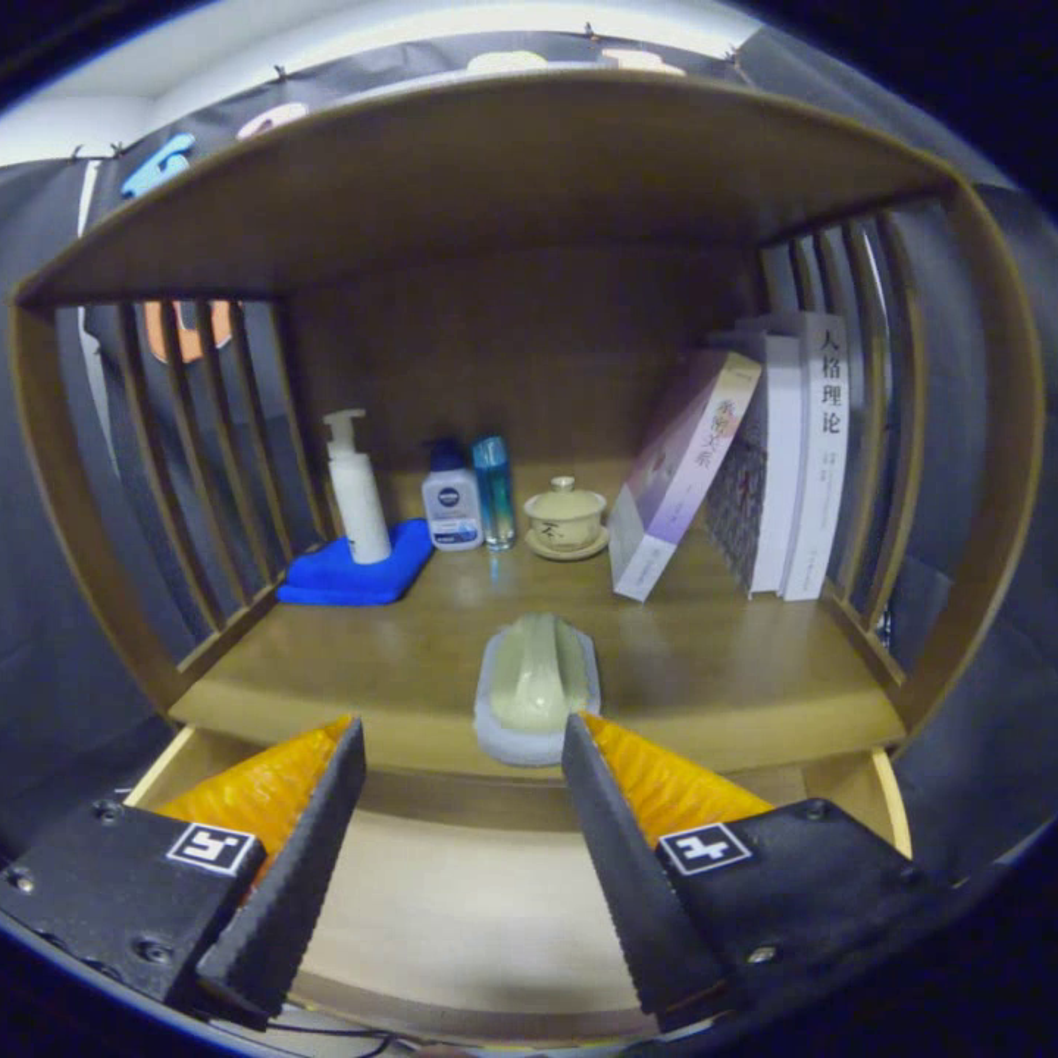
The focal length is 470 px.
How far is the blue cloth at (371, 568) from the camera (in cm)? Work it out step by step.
True size ≈ 16.9 cm
Edge pixels: (278, 592), (431, 553)
Apparent size = sqrt((431 - 278)^2 + (592 - 553)^2) = 158 px
Depth = focal length * true size / apparent size = 470 * 16.9 / 158 = 50.3 cm
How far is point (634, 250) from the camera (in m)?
0.38
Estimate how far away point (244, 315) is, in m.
0.42
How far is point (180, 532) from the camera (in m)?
0.34
